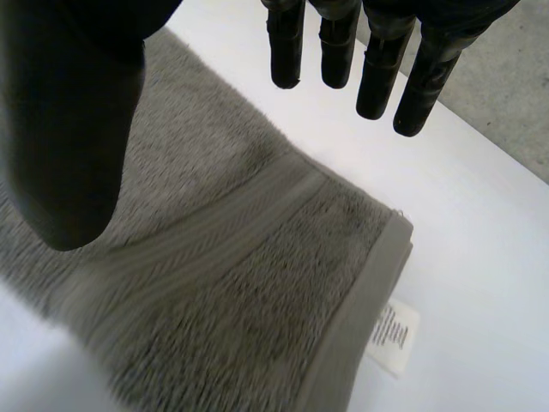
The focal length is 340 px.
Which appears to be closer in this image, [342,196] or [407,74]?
[342,196]

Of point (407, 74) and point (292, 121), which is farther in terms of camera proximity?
point (407, 74)

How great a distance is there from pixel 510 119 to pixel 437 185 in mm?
294

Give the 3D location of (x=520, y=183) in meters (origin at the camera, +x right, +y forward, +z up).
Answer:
(0.346, 0.465, 0.028)

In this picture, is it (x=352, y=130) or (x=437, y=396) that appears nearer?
(x=437, y=396)

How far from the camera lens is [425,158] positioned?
0.37 metres

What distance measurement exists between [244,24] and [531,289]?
0.39 metres

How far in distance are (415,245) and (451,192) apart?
0.12m

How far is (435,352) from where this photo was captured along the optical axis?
0.665 feet

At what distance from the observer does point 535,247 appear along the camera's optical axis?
345mm

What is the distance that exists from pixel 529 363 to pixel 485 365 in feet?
0.15

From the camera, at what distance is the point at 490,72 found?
1.671 ft

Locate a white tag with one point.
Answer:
(390,339)

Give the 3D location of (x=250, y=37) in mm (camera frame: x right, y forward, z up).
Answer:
(-23, 374, 184)

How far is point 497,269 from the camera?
283 mm

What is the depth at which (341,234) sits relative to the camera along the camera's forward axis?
0.762 ft

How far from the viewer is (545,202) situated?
1.503 feet

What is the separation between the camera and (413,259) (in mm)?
246
